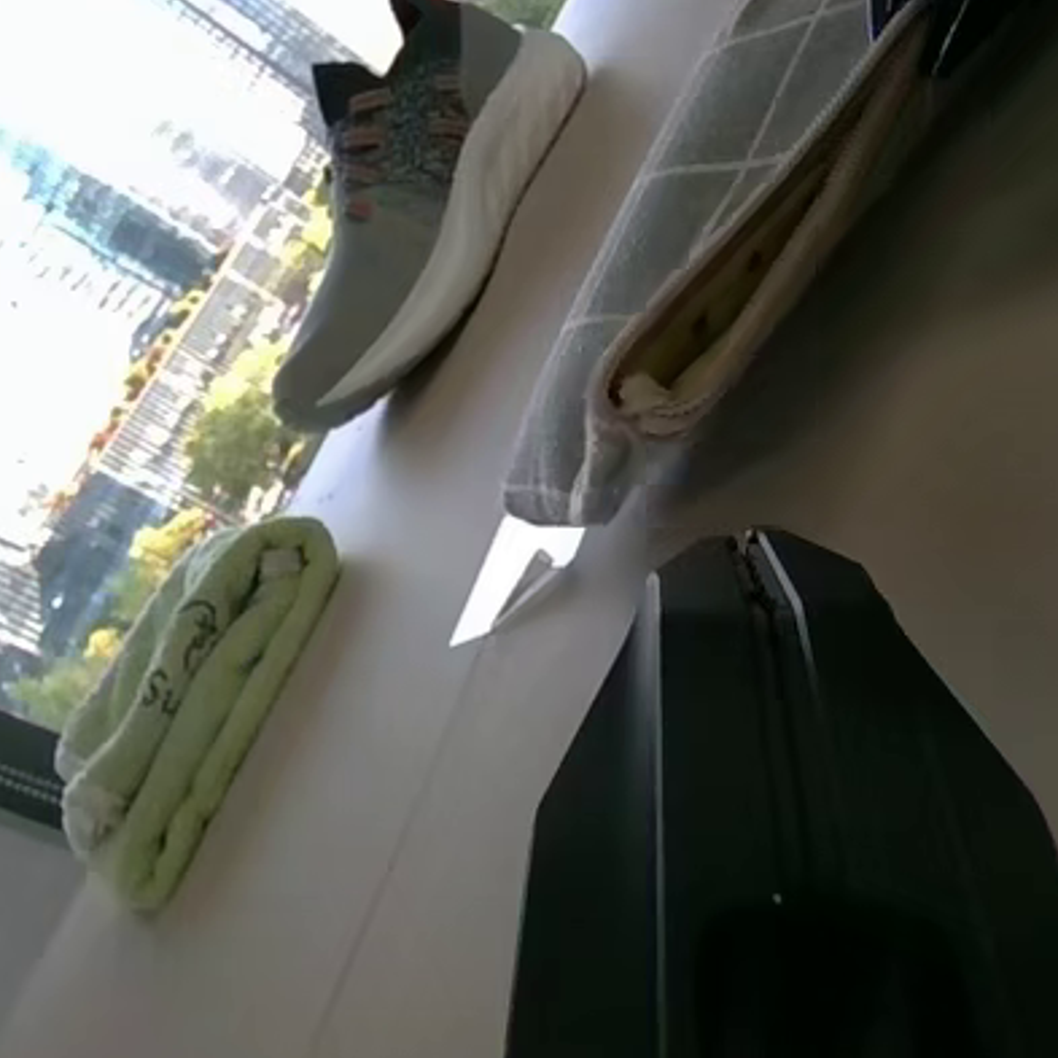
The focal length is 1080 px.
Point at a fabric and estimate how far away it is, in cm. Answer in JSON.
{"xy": [152, 752], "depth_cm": 39.6}
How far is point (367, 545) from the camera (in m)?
0.42
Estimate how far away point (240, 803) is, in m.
0.37
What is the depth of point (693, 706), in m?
0.07
